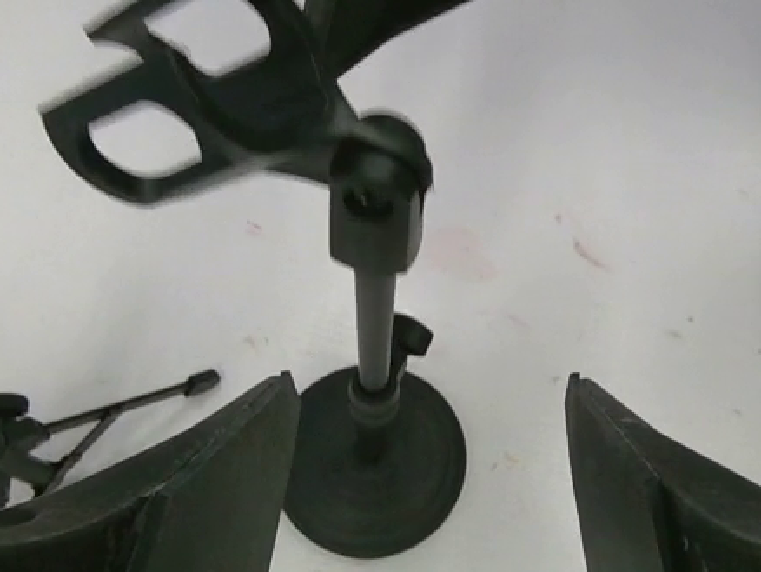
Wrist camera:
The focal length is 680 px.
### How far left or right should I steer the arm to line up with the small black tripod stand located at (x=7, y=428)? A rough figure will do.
Left: 208 millimetres.

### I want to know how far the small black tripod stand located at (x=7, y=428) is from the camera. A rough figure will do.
~320 millimetres.

